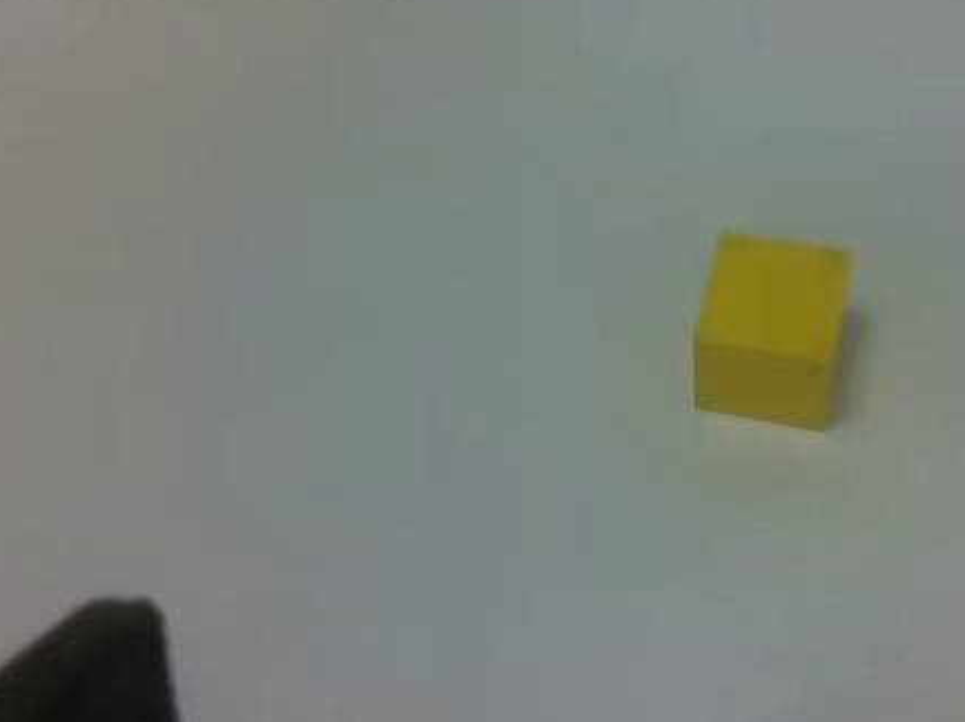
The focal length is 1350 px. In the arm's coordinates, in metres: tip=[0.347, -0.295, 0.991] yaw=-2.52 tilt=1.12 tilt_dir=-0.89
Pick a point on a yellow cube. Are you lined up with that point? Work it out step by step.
Yellow cube: at (772, 330)
Where the gripper would land if lowered vertically: below the image
Gap right in the image ~ 0.035 m
Gap up in the image ~ 0.191 m
Image right, in the arm's axes = (cos(yaw), sin(yaw)) = (cos(-2.52), sin(-2.52)) = (-0.813, -0.582)
Image up, in the arm's axes = (-sin(yaw), cos(yaw)) = (0.582, -0.813)
Move = gap right * image right + gap up * image up = 0.035 * (-0.813, -0.582) + 0.191 * (0.582, -0.813) = (0.083, -0.176) m
Goal = tip + move = (0.347, -0.295) + (0.083, -0.176) = (0.430, -0.471) m
Distance to move = sqrt(0.083**2 + (-0.176)**2) = 0.195 m
Lined up (within 0.02 m)? 0.195 >= 0.02, so no
